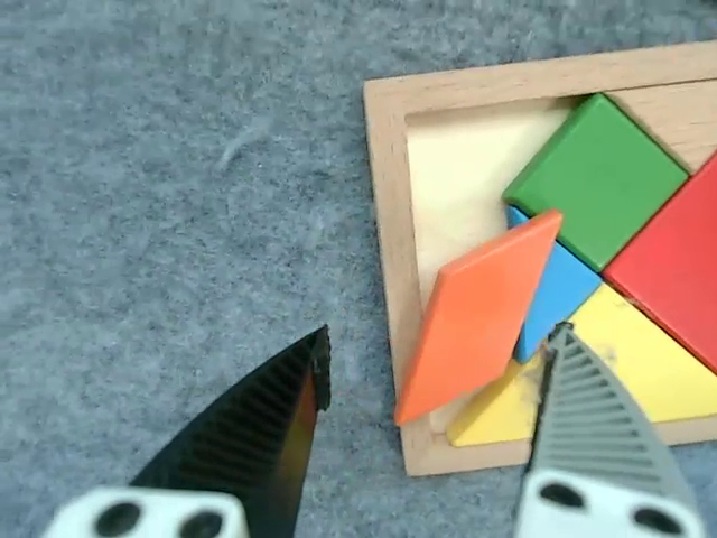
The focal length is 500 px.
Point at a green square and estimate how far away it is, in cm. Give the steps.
Position in the image: (594, 173)
Opposite edges: (549, 141), (641, 228)
Size in pixels = √((641 − 549)² + (228 − 141)²) = 127 px
Real size ≈ 3.5 cm
Distance from the camera = focal length × real size / size in pixels = 500 × 3.5 / 127 = 13.8 cm
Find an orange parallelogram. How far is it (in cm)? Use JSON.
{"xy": [476, 315], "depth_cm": 14.0}
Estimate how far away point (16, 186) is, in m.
0.142
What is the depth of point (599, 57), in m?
0.130
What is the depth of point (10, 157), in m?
0.139
